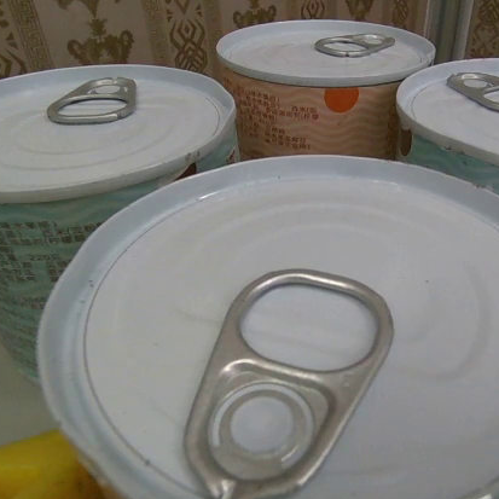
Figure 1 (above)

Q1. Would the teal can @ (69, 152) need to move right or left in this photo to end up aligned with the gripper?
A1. right

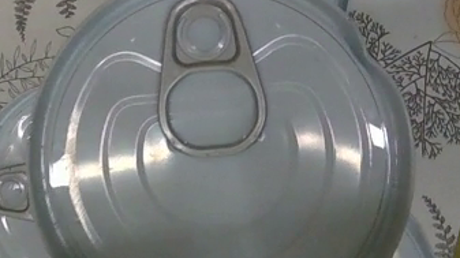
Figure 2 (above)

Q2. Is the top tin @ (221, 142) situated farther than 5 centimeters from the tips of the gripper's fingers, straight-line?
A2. no

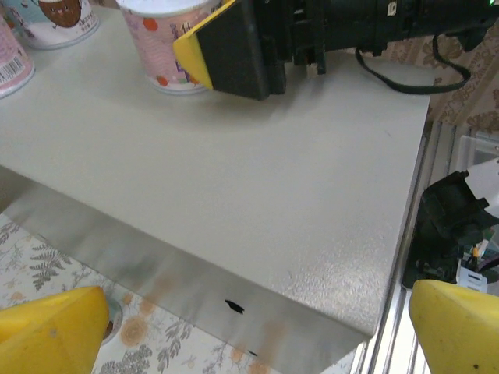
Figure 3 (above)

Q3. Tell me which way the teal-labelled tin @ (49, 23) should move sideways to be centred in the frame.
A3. right

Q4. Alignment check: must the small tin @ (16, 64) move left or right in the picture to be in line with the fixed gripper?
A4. right

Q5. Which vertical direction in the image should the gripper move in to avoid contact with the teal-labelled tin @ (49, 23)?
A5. down

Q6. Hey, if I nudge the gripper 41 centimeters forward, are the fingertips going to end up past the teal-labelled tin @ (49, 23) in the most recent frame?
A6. yes

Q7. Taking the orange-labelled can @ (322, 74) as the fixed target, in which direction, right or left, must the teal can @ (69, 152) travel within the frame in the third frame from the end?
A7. right

